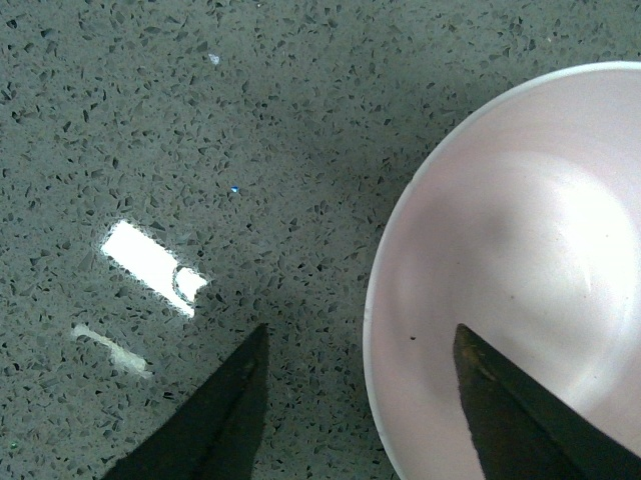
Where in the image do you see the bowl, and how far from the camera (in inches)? (522, 260), 5.2 inches
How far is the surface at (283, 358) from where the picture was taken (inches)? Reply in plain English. The distance from the camera to the surface at (283, 358) comes out to 5.0 inches.
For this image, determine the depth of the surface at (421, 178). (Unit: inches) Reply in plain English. The distance from the camera to the surface at (421, 178) is 3.1 inches.
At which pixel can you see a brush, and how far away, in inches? I can't spot any brush.
